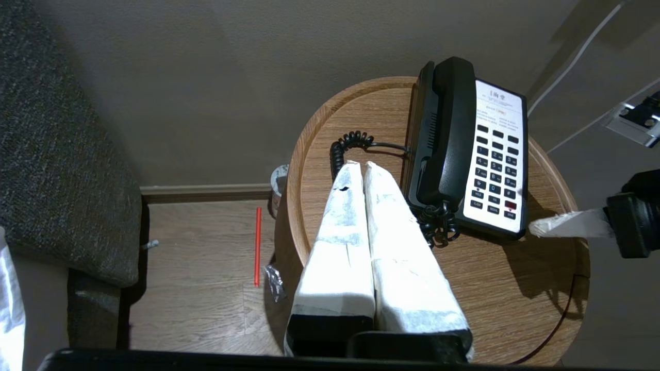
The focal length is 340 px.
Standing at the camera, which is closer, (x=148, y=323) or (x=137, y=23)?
(x=137, y=23)

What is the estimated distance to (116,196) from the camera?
0.63 meters

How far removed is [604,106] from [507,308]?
2.311ft

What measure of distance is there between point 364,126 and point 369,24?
0.18m

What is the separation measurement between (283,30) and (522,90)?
510mm

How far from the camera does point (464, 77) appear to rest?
15.52 inches

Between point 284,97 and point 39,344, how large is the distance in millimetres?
507

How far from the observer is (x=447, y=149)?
356 millimetres

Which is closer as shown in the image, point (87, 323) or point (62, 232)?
point (62, 232)

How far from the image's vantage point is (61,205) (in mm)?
417

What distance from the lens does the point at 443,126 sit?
1.221 ft

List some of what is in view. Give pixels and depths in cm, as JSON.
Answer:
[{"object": "red stick", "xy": [258, 246], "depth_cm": 96.5}, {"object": "handset", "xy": [448, 129], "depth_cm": 36.4}]

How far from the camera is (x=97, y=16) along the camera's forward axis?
42.9 cm

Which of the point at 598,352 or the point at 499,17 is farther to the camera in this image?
the point at 598,352

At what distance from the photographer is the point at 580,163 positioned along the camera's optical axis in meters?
0.89

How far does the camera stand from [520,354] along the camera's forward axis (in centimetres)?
35.4

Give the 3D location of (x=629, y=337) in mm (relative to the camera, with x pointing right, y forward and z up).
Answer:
(707, 785, -348)

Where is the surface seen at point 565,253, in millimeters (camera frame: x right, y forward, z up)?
(300, 423, -80)
